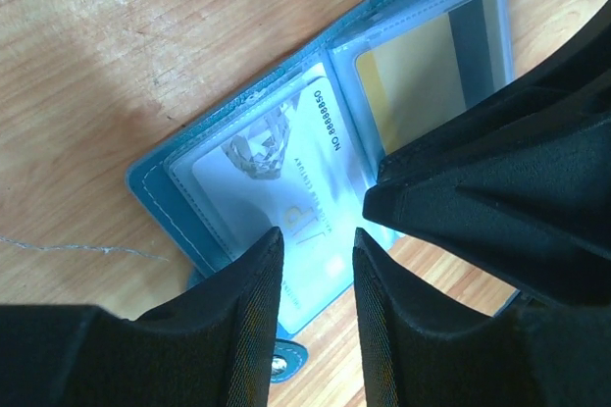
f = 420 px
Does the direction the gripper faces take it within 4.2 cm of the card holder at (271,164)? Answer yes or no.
Yes
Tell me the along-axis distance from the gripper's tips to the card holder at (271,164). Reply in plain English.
Something like 1.3 cm.
